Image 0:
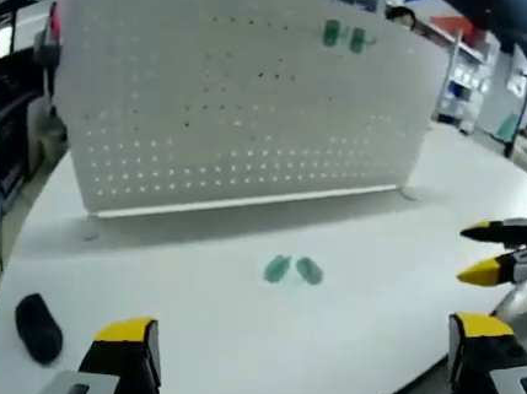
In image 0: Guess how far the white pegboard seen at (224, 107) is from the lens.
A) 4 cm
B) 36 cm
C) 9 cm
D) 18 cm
B
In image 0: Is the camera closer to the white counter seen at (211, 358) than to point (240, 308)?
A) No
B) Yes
B
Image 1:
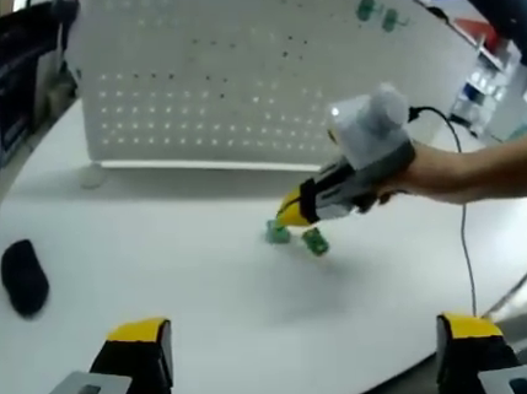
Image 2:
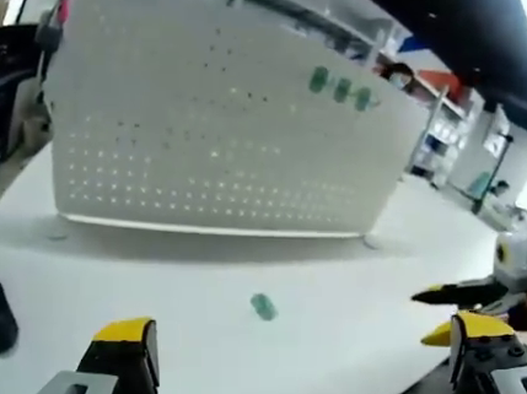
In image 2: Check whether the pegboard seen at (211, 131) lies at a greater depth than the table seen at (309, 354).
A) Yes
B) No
A
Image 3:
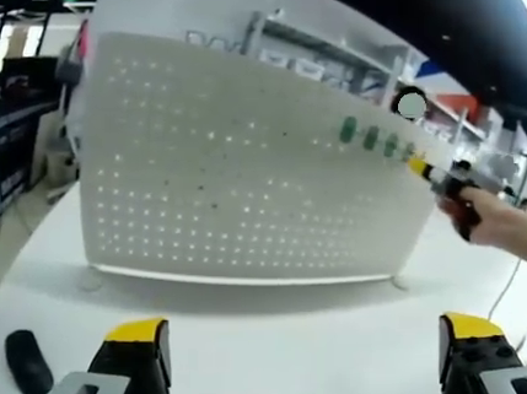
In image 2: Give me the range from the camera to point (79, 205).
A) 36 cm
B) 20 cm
A
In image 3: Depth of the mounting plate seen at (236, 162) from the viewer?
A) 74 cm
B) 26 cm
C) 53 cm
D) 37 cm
D
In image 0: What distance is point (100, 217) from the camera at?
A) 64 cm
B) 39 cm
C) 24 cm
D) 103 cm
B
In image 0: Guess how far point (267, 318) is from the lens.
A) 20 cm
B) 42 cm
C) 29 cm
C
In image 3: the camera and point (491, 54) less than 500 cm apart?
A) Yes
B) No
A
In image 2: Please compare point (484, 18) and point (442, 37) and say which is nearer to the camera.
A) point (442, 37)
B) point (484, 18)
B
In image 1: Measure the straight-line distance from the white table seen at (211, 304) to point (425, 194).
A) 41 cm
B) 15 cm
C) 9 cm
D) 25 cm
D
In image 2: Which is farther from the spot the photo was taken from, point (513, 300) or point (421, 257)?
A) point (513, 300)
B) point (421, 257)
B
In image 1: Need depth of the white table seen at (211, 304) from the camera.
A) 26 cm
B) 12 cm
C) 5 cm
A
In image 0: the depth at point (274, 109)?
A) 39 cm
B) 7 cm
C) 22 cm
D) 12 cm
A
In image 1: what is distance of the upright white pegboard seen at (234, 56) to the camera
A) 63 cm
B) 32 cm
B
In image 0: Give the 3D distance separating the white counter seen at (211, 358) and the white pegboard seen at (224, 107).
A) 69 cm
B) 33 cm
B
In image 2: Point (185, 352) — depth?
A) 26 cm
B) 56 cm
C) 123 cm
A
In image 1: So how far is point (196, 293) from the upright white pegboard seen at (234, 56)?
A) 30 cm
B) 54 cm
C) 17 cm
A
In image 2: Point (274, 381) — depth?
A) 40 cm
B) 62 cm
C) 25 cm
C
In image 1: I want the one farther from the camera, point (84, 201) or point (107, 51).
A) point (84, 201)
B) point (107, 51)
A
